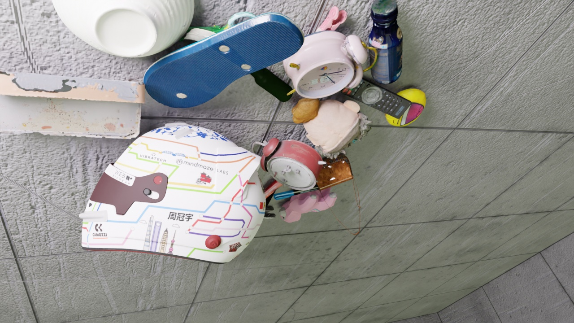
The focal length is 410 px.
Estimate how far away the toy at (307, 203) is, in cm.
107.7
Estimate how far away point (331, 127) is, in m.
0.774
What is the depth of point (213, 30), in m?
0.606
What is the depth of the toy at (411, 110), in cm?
87.3
